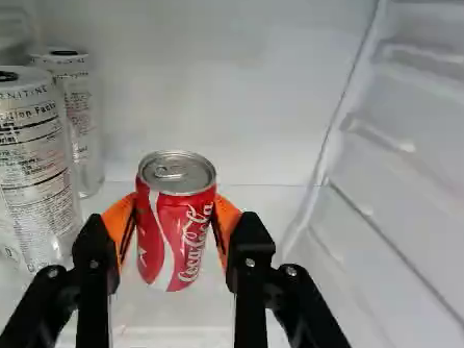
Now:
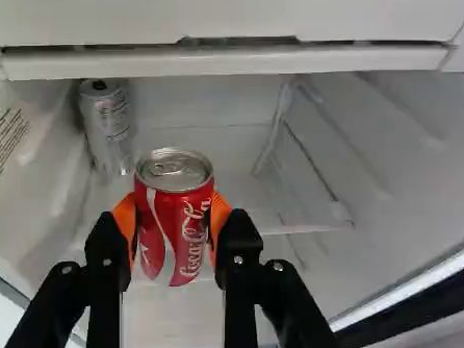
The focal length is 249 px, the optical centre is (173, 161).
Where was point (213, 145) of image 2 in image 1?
hidden
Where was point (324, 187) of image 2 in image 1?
[445, 309]
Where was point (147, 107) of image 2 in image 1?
[123, 149]
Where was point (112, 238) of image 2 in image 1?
on the gripper
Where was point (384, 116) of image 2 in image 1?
out of view
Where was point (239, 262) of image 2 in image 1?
on the gripper
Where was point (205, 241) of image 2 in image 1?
moved
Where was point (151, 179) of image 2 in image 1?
moved
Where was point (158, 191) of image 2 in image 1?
moved
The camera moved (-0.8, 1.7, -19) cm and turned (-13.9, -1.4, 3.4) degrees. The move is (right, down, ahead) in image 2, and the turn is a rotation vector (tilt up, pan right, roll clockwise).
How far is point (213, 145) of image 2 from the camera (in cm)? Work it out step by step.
Match in image 1: hidden, so can't triangulate
Depth ≈ 58.5 cm
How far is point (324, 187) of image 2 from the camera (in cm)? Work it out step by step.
Match in image 1: (445, 309)
Lens distortion: too large to triangulate
Depth ≈ 40.6 cm
